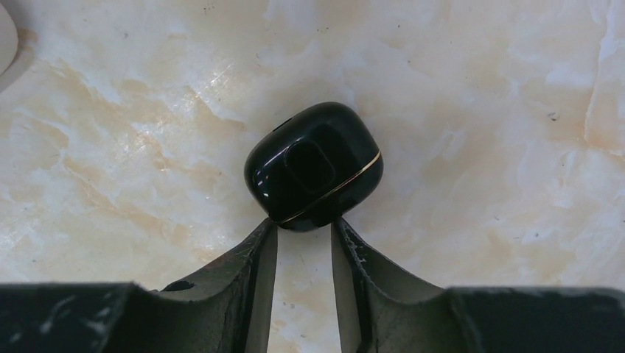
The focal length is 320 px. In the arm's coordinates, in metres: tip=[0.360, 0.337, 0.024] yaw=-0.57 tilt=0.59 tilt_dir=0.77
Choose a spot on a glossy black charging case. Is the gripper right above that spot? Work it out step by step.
Glossy black charging case: pixel (313, 165)
Spot straight below the gripper: (304, 222)
Offset right in the image ~ 0.001 m
Offset up in the image ~ 0.032 m
Image right, in the arm's axes = (cos(yaw), sin(yaw)) = (cos(-0.57), sin(-0.57)) = (0.842, -0.540)
Image up, in the arm's axes = (-sin(yaw), cos(yaw)) = (0.540, 0.842)
Move = offset right * image right + offset up * image up = 0.001 * (0.842, -0.540) + 0.032 * (0.540, 0.842) = (0.018, 0.026) m
Goal = tip + move = (0.360, 0.337) + (0.018, 0.026) = (0.378, 0.363) m
Distance to move = sqrt(0.018**2 + 0.026**2) = 0.032 m
Lined up (within 0.02 m)? 0.032 >= 0.02, so no
